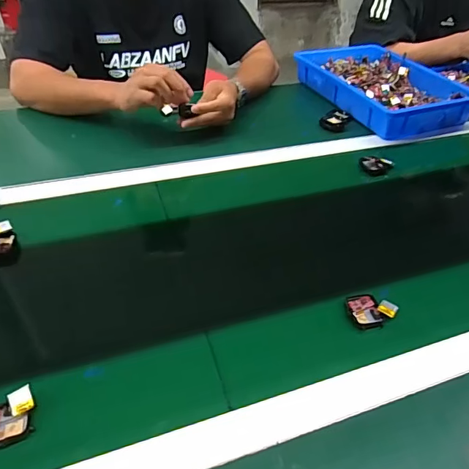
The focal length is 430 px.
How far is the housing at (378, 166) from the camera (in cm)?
76.1
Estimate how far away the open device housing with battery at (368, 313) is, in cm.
50.2
